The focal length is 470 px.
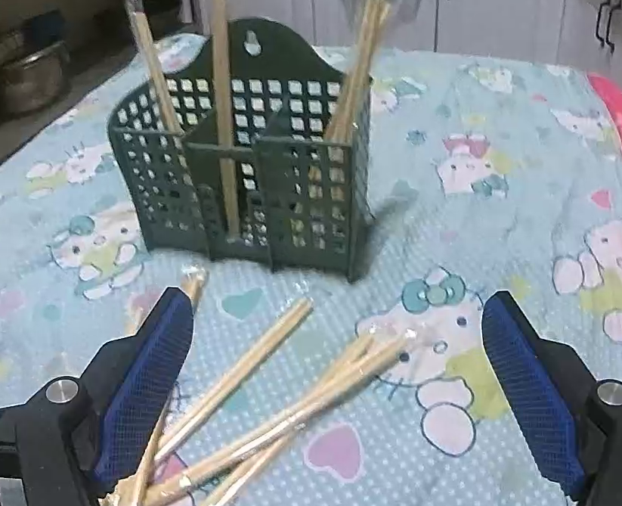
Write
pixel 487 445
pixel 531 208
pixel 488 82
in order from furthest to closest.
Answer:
1. pixel 488 82
2. pixel 531 208
3. pixel 487 445

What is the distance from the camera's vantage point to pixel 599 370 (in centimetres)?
24.3

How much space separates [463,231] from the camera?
35.2cm

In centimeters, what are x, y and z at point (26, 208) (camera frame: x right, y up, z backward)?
(-29.4, 3.5, -41.4)

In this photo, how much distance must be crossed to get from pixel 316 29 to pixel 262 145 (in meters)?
1.332

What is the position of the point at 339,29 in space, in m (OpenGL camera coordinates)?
(0.090, 0.731, -1.398)

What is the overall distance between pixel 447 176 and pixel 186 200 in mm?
232

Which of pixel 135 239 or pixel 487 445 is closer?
pixel 487 445

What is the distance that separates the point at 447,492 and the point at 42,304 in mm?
305

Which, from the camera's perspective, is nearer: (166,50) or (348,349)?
(348,349)

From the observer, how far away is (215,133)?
0.319m

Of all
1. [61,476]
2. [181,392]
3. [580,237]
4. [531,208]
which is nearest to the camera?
[61,476]

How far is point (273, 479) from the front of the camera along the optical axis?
0.220m

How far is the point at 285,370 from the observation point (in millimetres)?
273

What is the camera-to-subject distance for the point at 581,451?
0.213 feet

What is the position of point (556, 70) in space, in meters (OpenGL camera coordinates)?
(0.378, 0.269, -0.599)

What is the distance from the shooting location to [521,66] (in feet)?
2.005

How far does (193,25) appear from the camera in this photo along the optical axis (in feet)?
4.818

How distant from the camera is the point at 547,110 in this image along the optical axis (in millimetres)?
493

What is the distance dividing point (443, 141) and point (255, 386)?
0.318 meters

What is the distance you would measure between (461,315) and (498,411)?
0.247 ft

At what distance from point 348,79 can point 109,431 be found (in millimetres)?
270

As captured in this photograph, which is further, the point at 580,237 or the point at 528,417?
the point at 580,237
